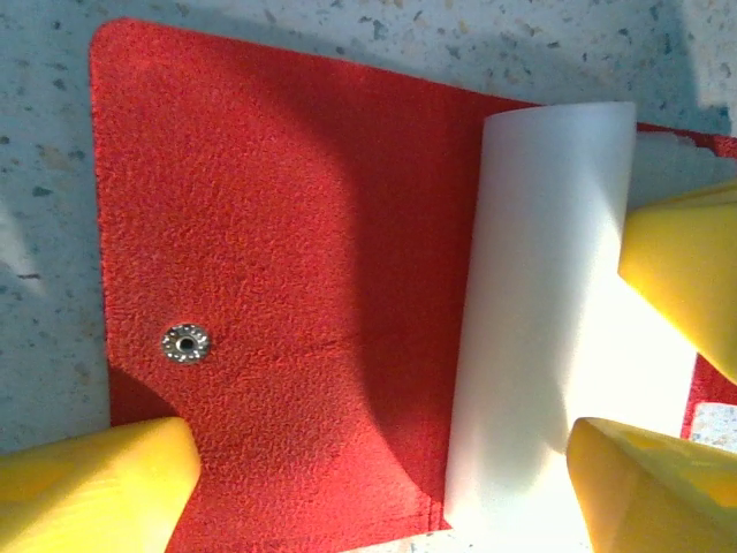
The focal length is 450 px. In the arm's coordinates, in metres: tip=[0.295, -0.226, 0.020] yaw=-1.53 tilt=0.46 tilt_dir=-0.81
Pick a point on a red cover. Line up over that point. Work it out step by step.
Red cover: pixel (288, 254)
Where the gripper would land: (358, 417)
Gap right in the picture ≈ -0.014 m
Gap up in the picture ≈ 0.039 m
Picture right, in the arm's axes = (cos(yaw), sin(yaw)) = (cos(-1.53), sin(-1.53)) = (0.041, -0.999)
Picture up, in the arm's axes = (-sin(yaw), cos(yaw)) = (0.999, 0.041)
Move = gap right · picture right + gap up · picture up = -0.014 · (0.041, -0.999) + 0.039 · (0.999, 0.041) = (0.038, 0.016) m
New position = tip + move = (0.295, -0.226) + (0.038, 0.016) = (0.333, -0.210) m
Distance to move = √(0.038² + 0.016²) = 0.041 m
Lined up before moving (within 0.02 m)? 0.041 ≥ 0.02, so no
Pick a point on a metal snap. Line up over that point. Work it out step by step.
Metal snap: pixel (184, 342)
Where the gripper would land: (358, 417)
Gap right in the picture ≈ -0.035 m
Gap up in the picture ≈ 0.022 m
Picture right, in the arm's axes = (cos(yaw), sin(yaw)) = (cos(-1.53), sin(-1.53)) = (0.041, -0.999)
Picture up, in the arm's axes = (-sin(yaw), cos(yaw)) = (0.999, 0.041)
Move = gap right · picture right + gap up · picture up = -0.035 · (0.041, -0.999) + 0.022 · (0.999, 0.041) = (0.021, 0.036) m
New position = tip + move = (0.295, -0.226) + (0.021, 0.036) = (0.316, -0.190) m
Distance to move = √(0.021² + 0.036²) = 0.042 m
Lined up before moving (within 0.02 m)? 0.042 ≥ 0.02, so no
